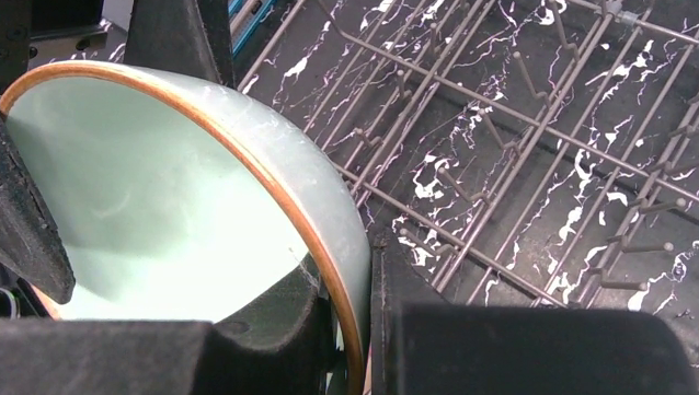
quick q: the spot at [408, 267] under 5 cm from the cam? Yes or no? No.
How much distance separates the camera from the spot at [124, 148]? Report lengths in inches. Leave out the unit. 5.3
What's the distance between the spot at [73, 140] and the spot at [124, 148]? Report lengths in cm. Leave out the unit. 1.3
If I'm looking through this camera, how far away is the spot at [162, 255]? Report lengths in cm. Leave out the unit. 15.5
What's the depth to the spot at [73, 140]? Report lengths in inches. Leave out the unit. 5.2
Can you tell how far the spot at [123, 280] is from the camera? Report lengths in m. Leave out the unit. 0.157
